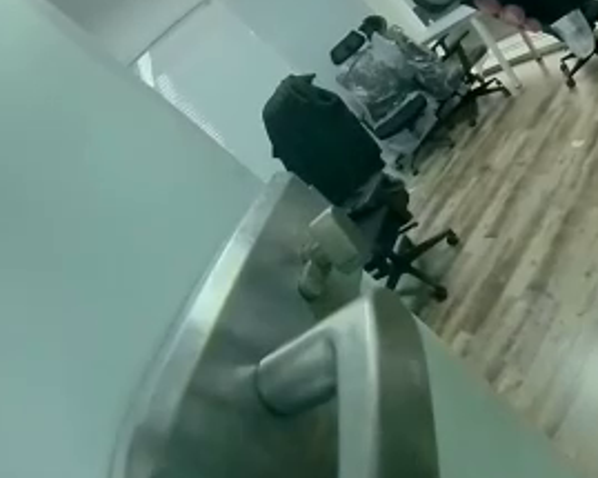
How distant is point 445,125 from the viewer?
2641 millimetres

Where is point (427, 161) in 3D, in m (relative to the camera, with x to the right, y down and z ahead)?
(0.987, -0.647, 2.531)

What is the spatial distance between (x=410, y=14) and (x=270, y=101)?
2.299 metres

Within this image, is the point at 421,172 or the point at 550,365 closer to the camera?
the point at 550,365

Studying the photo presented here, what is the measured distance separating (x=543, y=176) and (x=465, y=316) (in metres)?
0.837

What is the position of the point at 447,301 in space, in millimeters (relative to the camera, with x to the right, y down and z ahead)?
(657, 264, 1360)

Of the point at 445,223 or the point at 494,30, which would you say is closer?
the point at 445,223

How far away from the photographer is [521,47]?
2.357m

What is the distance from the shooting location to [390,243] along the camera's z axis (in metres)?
1.359

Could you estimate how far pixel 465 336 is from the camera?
114.7 centimetres

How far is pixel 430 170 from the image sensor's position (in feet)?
7.853

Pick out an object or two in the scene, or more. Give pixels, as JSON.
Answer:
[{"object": "silver handle", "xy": [376, 387]}]

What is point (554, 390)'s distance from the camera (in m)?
0.720

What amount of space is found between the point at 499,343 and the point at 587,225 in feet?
1.952

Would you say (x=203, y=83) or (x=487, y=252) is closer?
(x=487, y=252)

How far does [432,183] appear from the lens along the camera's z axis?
222.5 cm

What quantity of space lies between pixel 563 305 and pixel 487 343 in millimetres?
310

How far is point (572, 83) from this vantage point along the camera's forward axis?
5.418ft
